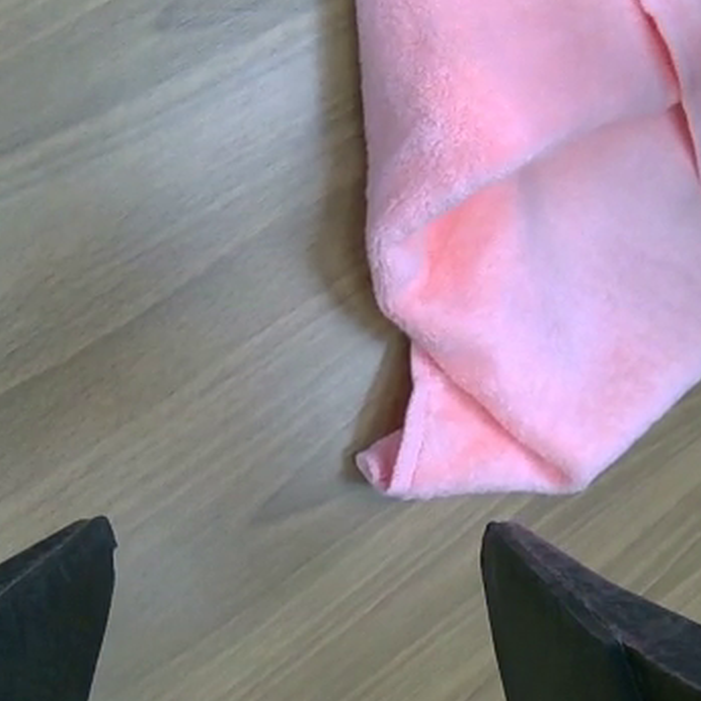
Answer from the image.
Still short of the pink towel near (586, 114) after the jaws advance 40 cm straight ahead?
no

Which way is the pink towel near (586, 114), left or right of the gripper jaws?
right

